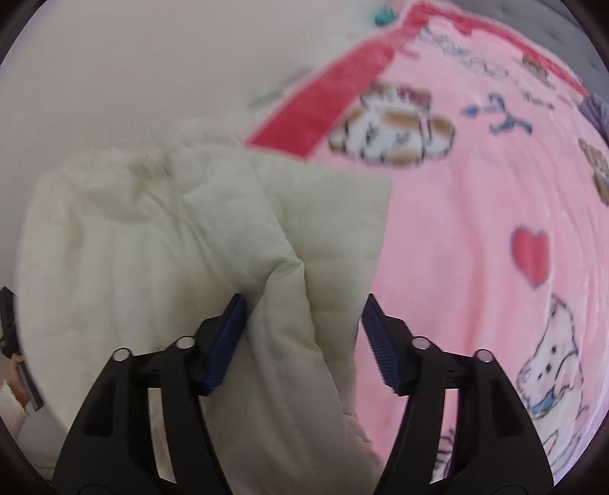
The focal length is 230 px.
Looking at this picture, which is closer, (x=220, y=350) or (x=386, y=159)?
(x=220, y=350)

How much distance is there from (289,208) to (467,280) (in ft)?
0.65

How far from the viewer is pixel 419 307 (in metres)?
0.20

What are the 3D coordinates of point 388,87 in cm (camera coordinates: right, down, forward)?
(16.4, -29.8, 35.9)

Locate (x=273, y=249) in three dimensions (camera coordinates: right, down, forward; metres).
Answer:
(-0.014, 0.004, 0.112)

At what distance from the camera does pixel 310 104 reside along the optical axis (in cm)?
37.9

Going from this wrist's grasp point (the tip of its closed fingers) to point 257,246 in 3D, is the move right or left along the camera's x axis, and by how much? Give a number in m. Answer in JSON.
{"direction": "left", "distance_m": 0.024}

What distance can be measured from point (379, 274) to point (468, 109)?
36.0cm

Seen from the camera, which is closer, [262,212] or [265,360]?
[265,360]

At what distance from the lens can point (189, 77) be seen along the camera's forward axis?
37.4cm

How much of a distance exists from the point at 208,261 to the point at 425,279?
0.649ft

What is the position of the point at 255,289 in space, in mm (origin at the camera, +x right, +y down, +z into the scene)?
(-24, 24, 116)

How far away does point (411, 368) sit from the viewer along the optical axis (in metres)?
0.06

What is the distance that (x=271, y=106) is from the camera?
0.50m

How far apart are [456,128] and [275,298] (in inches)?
14.64

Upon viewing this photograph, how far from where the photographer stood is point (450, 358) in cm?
6.5

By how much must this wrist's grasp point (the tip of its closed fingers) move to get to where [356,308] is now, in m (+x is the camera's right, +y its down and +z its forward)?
(0.024, -0.005, -0.025)

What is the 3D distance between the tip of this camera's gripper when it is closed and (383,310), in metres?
0.12

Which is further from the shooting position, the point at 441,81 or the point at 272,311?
the point at 441,81

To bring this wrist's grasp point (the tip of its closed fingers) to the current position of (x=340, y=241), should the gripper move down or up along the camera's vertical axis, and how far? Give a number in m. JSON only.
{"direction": "up", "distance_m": 0.036}

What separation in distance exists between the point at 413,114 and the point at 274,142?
236 millimetres

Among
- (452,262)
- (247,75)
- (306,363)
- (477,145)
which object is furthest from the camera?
(247,75)

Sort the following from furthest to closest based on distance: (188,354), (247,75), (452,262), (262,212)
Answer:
(247,75) → (452,262) → (262,212) → (188,354)

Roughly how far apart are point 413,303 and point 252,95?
606mm

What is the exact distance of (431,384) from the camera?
0.05 m

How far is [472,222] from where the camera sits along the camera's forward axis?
0.708ft

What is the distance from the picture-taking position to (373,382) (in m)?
0.18
